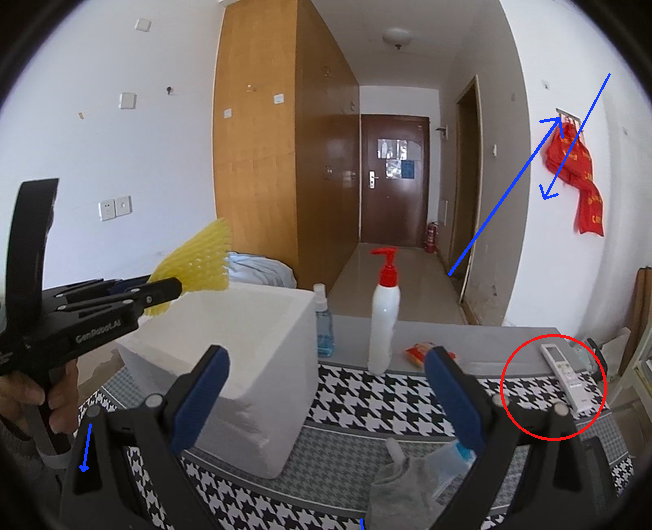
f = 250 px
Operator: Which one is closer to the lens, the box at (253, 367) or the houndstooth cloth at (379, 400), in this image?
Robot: the box
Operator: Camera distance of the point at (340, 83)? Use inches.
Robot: ~78.1 inches
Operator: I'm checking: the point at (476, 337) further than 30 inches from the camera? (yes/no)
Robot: no
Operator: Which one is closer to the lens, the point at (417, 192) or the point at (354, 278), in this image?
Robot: the point at (354, 278)
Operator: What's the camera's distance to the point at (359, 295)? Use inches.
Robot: ~89.7 inches
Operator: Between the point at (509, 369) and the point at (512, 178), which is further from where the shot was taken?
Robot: the point at (512, 178)
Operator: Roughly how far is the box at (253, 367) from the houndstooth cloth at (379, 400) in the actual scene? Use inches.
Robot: ~9.0 inches
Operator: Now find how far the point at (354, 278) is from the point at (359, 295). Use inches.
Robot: ~15.5 inches
